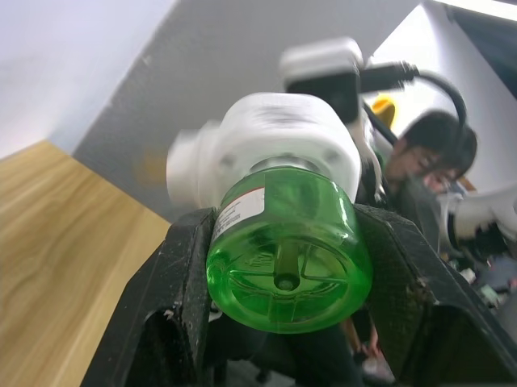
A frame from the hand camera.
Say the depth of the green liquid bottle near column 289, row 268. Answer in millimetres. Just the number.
79
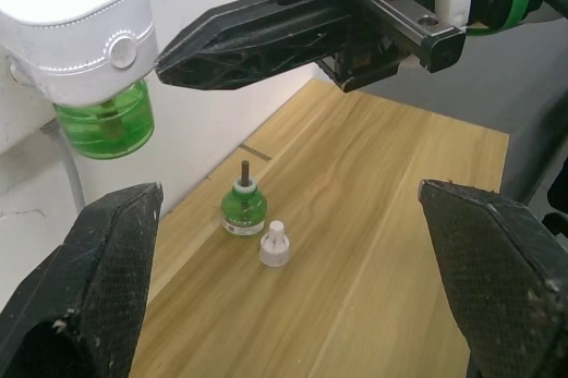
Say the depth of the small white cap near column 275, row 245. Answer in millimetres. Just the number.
380
